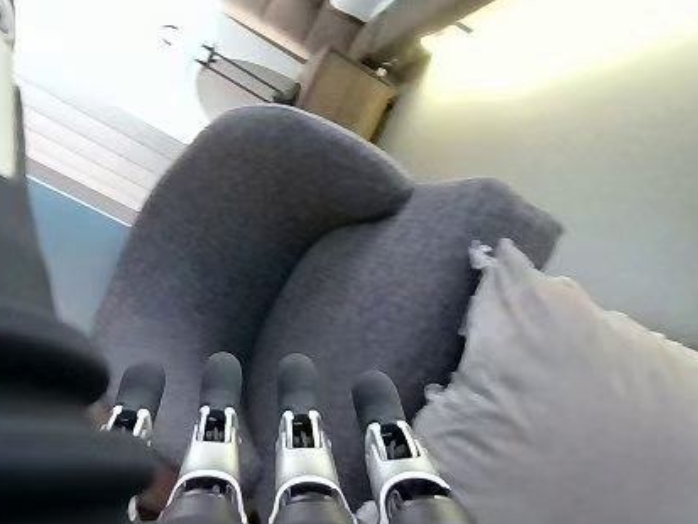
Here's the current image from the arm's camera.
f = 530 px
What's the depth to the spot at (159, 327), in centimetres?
110.9 cm
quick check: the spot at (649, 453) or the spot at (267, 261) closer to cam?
the spot at (649, 453)
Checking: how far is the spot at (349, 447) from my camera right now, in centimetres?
72.4 cm
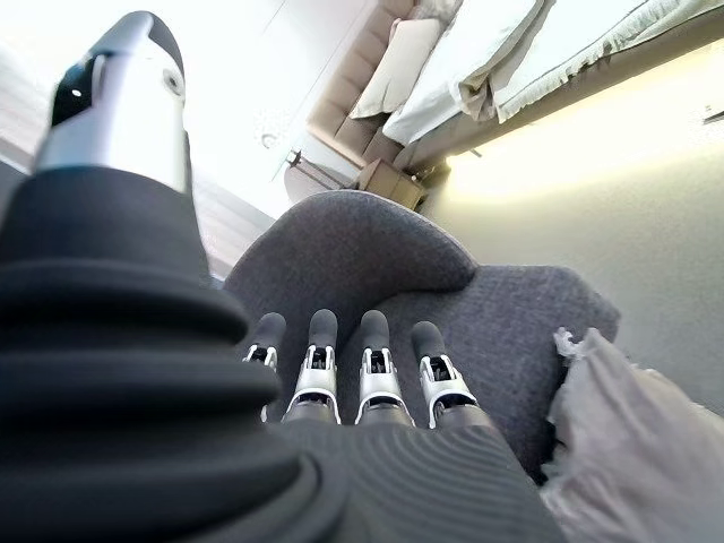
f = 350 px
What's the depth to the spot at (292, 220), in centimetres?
92.1 cm
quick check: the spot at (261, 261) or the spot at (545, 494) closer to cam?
the spot at (545, 494)
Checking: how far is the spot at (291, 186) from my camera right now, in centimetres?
220.1 cm
